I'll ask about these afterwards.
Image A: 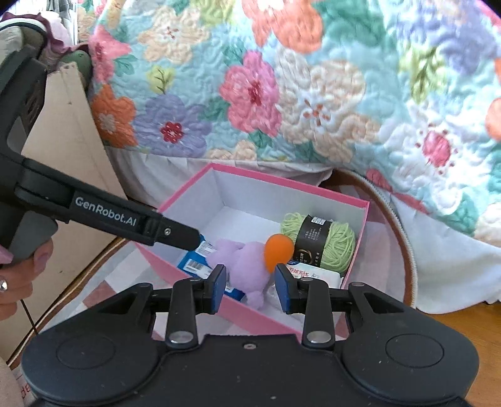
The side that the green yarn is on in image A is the right.
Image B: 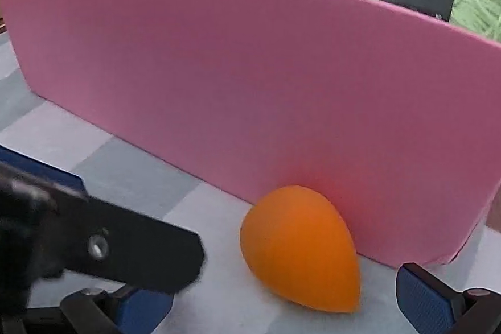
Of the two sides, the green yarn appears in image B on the right.
